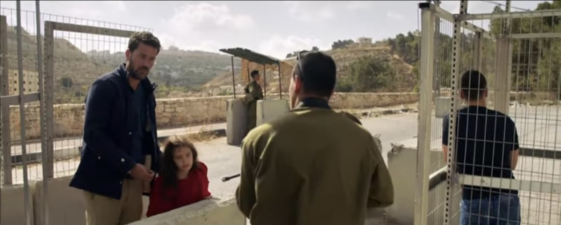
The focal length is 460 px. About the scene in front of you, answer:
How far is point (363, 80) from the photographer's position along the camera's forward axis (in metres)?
35.3

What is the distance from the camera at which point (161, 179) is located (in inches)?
124

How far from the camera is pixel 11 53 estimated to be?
2.84 m

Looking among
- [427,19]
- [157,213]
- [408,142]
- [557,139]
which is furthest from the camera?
[557,139]

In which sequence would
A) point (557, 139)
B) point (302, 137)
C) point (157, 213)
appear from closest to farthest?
point (302, 137) → point (157, 213) → point (557, 139)

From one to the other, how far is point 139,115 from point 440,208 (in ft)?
7.14

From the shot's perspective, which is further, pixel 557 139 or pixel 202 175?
pixel 557 139

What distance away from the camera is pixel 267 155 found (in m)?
1.75

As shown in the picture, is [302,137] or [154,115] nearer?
[302,137]

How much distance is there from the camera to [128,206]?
9.95 ft

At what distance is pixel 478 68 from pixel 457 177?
4.30ft

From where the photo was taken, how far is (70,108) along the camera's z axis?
472 cm

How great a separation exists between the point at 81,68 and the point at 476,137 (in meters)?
3.41

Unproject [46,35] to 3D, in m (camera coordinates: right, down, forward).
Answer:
(-1.90, -0.62, 3.73)

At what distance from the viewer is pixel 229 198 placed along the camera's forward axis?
3.13 metres

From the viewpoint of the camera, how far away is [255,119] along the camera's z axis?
35.6 feet

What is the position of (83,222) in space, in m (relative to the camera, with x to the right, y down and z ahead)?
(-1.70, 0.95, 3.95)

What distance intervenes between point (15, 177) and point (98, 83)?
8.04 feet

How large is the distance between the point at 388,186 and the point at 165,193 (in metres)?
1.72

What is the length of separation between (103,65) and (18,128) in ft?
4.47

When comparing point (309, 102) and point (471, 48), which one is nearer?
point (309, 102)

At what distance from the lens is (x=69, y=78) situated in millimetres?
4191

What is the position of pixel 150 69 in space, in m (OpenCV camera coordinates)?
(-0.85, -0.28, 3.00)
